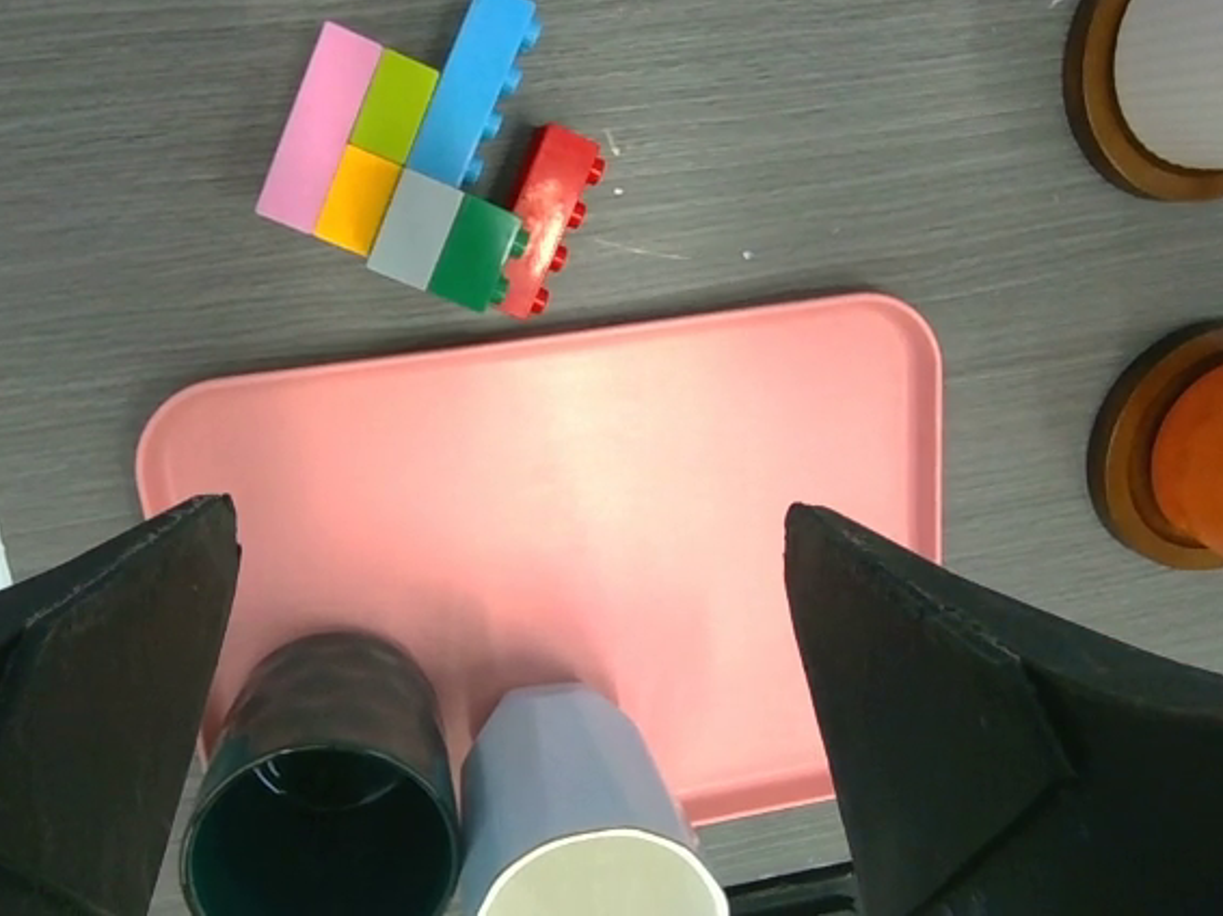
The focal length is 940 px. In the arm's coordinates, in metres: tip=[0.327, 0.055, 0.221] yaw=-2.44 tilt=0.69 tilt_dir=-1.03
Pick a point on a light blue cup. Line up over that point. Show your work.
Light blue cup: at (578, 828)
Spot straight below the gripper: (446, 349)
Offset right in the picture ≈ 0.032 m
Offset up in the picture ≈ -0.130 m
Picture right, in the arm's axes = (cos(yaw), sin(yaw)) = (cos(-2.44), sin(-2.44)) = (-0.764, -0.645)
Picture up, in the arm's axes = (-sin(yaw), cos(yaw)) = (0.645, -0.764)
Move = offset right × picture right + offset up × picture up = 0.032 × (-0.764, -0.645) + (-0.130) × (0.645, -0.764) = (-0.108, 0.079) m
New position = tip + move = (0.327, 0.055) + (-0.108, 0.079) = (0.219, 0.134) m
Distance to move = √((-0.108)² + 0.079²) = 0.134 m
Lined up before moving (within 0.02 m)? 0.134 ≥ 0.02, so no
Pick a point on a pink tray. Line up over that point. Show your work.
Pink tray: at (513, 500)
Spot straight below the gripper: (446, 349)
Offset right in the picture ≈ 0.026 m
Offset up in the picture ≈ -0.061 m
Picture right, in the arm's axes = (cos(yaw), sin(yaw)) = (cos(-2.44), sin(-2.44)) = (-0.764, -0.645)
Picture up, in the arm's axes = (-sin(yaw), cos(yaw)) = (0.645, -0.764)
Move = offset right × picture right + offset up × picture up = 0.026 × (-0.764, -0.645) + (-0.061) × (0.645, -0.764) = (-0.059, 0.030) m
New position = tip + move = (0.327, 0.055) + (-0.059, 0.030) = (0.268, 0.085) m
Distance to move = √((-0.059)² + 0.030²) = 0.066 m
Lined up before moving (within 0.02 m)? 0.066 ≥ 0.02, so no
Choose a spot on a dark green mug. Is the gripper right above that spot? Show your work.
Dark green mug: at (323, 834)
Spot straight below the gripper: (446, 349)
Offset right in the picture ≈ -0.051 m
Offset up in the picture ≈ -0.187 m
Picture right, in the arm's axes = (cos(yaw), sin(yaw)) = (cos(-2.44), sin(-2.44)) = (-0.764, -0.645)
Picture up, in the arm's axes = (-sin(yaw), cos(yaw)) = (0.645, -0.764)
Move = offset right × picture right + offset up × picture up = -0.051 × (-0.764, -0.645) + (-0.187) × (0.645, -0.764) = (-0.082, 0.176) m
New position = tip + move = (0.327, 0.055) + (-0.082, 0.176) = (0.245, 0.231) m
Distance to move = √((-0.082)² + 0.176²) = 0.194 m
Lined up (within 0.02 m)? 0.194 ≥ 0.02, so no
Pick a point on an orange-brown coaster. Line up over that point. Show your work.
Orange-brown coaster: at (1154, 180)
Spot straight below the gripper: (446, 349)
Offset right in the picture ≈ 0.275 m
Offset up in the picture ≈ 0.062 m
Picture right, in the arm's axes = (cos(yaw), sin(yaw)) = (cos(-2.44), sin(-2.44)) = (-0.764, -0.645)
Picture up, in the arm's axes = (-sin(yaw), cos(yaw)) = (0.645, -0.764)
Move = offset right × picture right + offset up × picture up = 0.275 × (-0.764, -0.645) + 0.062 × (0.645, -0.764) = (-0.170, -0.225) m
New position = tip + move = (0.327, 0.055) + (-0.170, -0.225) = (0.157, -0.170) m
Distance to move = √((-0.170)² + (-0.225)²) = 0.282 m
Lined up before moving (within 0.02 m)? 0.282 ≥ 0.02, so no
